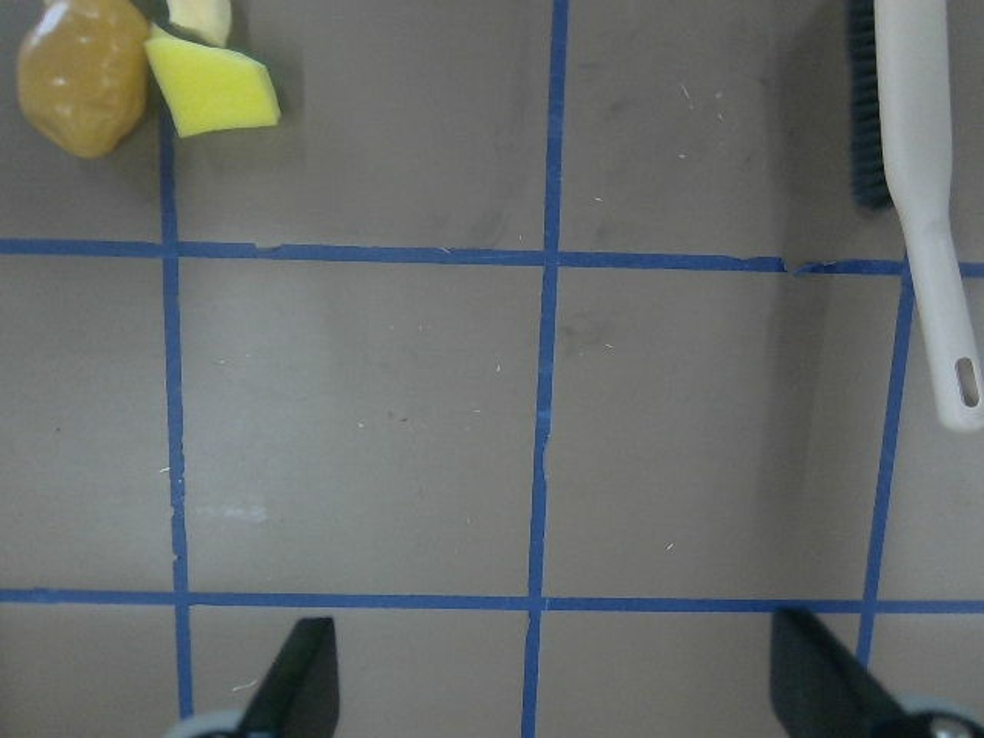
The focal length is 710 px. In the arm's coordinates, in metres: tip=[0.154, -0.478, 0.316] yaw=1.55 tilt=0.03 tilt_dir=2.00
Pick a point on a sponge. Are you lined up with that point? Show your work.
Sponge: pixel (217, 88)
Going straight down, the gripper lands at: (503, 416)
Error right in the image ≈ -0.162 m
Error up in the image ≈ 0.202 m
Image right, in the arm's axes = (cos(yaw), sin(yaw)) = (cos(1.55), sin(1.55)) = (0.021, 1.000)
Image up, in the arm's axes = (-sin(yaw), cos(yaw)) = (-1.000, 0.021)
Move = error right × image right + error up × image up = -0.162 × (0.021, 1.000) + 0.202 × (-1.000, 0.021) = (-0.205, -0.158) m
New position = tip + move = (0.154, -0.478) + (-0.205, -0.158) = (-0.051, -0.636) m
Length of the move = √((-0.205)² + (-0.158)²) = 0.259 m
Lined up (within 0.02 m)? 0.259 ≥ 0.02, so no
